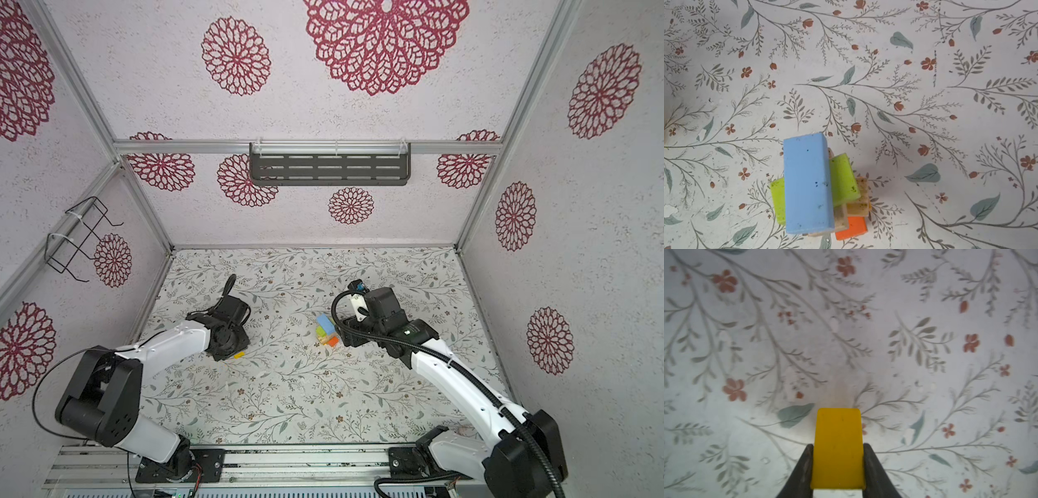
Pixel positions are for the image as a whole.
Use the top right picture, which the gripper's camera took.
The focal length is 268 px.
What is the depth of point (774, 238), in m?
0.289
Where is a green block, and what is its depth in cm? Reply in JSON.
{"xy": [843, 179], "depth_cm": 18.5}
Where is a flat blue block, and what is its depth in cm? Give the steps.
Pixel: (806, 183)
Opposite edges: (805, 135), (810, 233)
Apparent span = √((810 − 805)² + (233 − 135)²) = 98 px
True span ≈ 6.1 cm
Distance = focal length × true span ÷ apparent span = 268 × 6.1 ÷ 98 = 16.7 cm
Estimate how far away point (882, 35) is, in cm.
33.8
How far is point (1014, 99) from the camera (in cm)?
28.0
